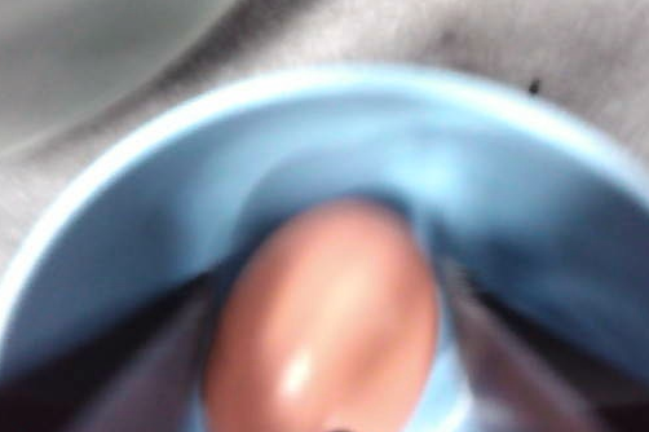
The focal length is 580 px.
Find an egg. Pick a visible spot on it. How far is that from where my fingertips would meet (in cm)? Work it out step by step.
Where the fingertips would meet: pixel (331, 283), depth: about 13.4 cm
Egg: pixel (325, 335), depth: about 10.9 cm
Forward = object depth - fingertip depth = 10.9 - 13.4 = -2.5 cm
Right of the fingertips: about -0.1 cm
Down from the fingertips: about 0.5 cm
Distance = sqrt(forward^2 + right^2 + down^2) = sqrt((-2.5)^2 + (-0.1)^2 + 0.5^2) = 2.6 cm
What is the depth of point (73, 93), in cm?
11.0
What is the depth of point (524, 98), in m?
0.145
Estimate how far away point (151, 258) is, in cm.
11.8
